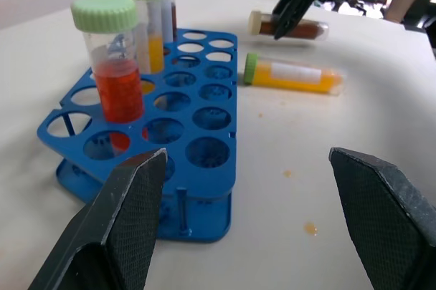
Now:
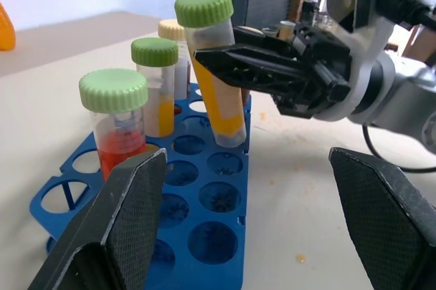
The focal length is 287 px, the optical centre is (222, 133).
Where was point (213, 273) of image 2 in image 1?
[209, 173]
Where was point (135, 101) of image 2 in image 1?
[127, 22]
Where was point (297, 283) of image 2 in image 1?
[286, 192]
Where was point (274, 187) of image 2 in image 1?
[262, 119]
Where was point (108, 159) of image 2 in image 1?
[105, 83]
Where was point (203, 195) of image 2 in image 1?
[196, 118]
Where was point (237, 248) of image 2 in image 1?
[229, 155]
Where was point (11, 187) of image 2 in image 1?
[13, 129]
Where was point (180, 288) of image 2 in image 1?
[181, 185]
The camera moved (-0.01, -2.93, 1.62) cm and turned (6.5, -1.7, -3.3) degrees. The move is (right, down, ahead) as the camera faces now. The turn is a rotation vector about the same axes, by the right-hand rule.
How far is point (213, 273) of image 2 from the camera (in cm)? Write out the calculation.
In image 1: (209, 173)
Lens distortion: small
Corrected for the turn = (209, 173) rotated by (-6.5, 1.7, 3.3) degrees = (214, 206)
Shift in y = 206 - 273 = -67 px
Pixels from centre = 206 - 133 = 73 px
Depth = (focal length * move down - pixels from centre * move ahead) / shift = (287 * (-2.93) - 73 * 1.62) / (-67) = (-840.91 - 118.26) / (-67) = -959.17 / (-67) = 14.3 cm
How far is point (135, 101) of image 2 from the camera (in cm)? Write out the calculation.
In image 1: (127, 22)
Lens distortion: small
Corrected for the turn = (127, 22) rotated by (-6.5, 1.7, 3.3) degrees = (145, 54)
Shift in y = 54 - 101 = -47 px
Pixels from centre = 54 - 133 = -79 px
Depth = (focal length * move down - pixels from centre * move ahead) / shift = (287 * (-2.93) - (-79) * 1.62) / (-47) = (-840.91 - (-127.98)) / (-47) = -712.93 / (-47) = 15.2 cm
